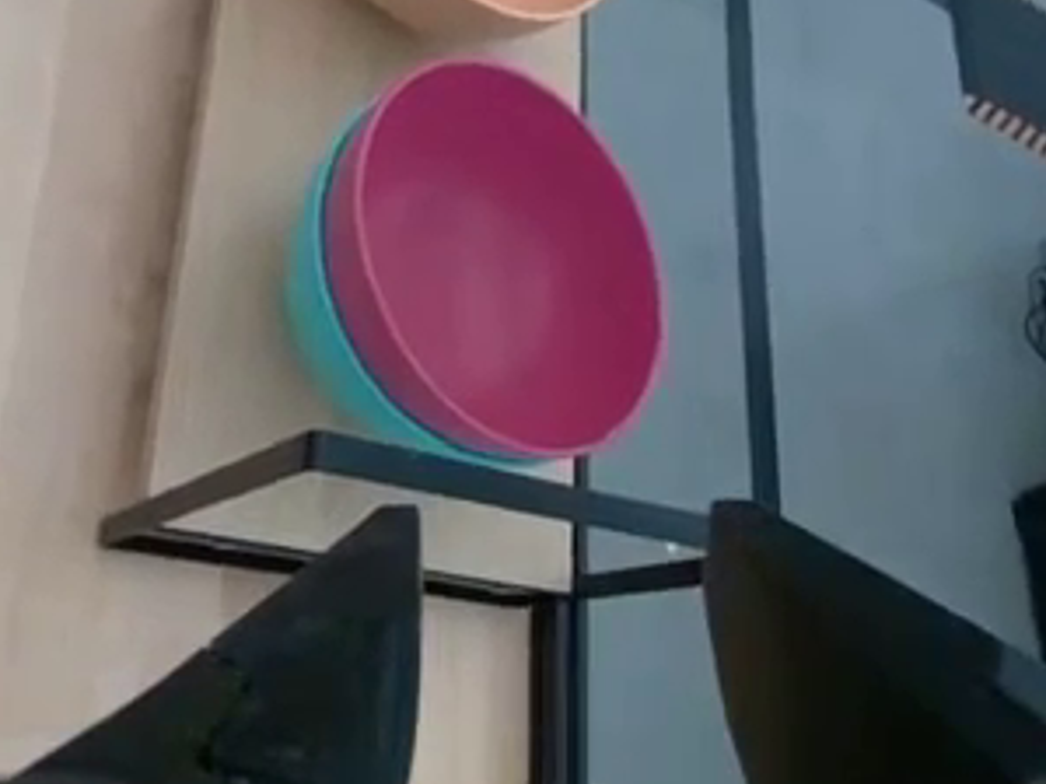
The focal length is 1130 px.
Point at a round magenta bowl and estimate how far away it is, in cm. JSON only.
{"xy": [495, 274], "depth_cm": 45.9}
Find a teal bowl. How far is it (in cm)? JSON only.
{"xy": [316, 327], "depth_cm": 39.4}
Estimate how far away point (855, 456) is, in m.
2.103
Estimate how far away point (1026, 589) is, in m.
2.289
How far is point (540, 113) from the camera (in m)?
0.443
